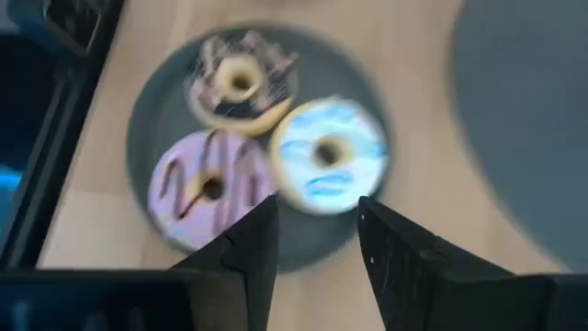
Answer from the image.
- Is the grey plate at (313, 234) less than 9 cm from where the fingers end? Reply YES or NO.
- NO
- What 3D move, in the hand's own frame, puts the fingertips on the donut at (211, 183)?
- Left by 6.5 cm; down by 2.6 cm; forward by 8.8 cm
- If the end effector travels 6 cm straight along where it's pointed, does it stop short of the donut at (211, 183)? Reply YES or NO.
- YES
